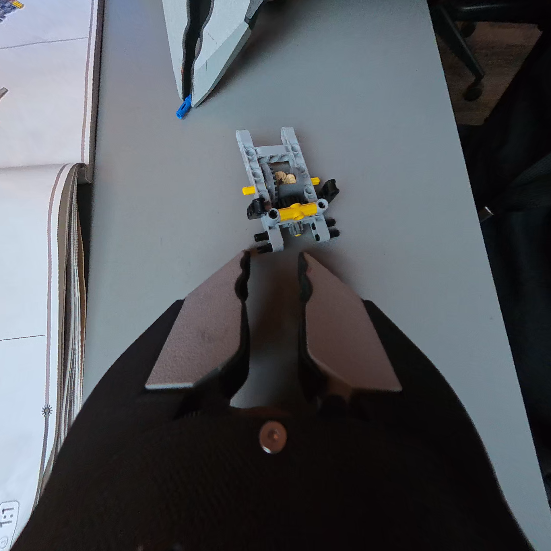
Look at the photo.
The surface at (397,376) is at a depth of 7cm.
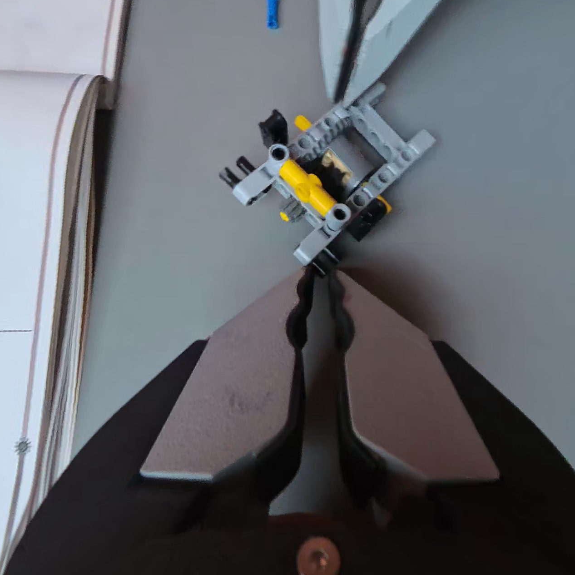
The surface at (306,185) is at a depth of 14cm.
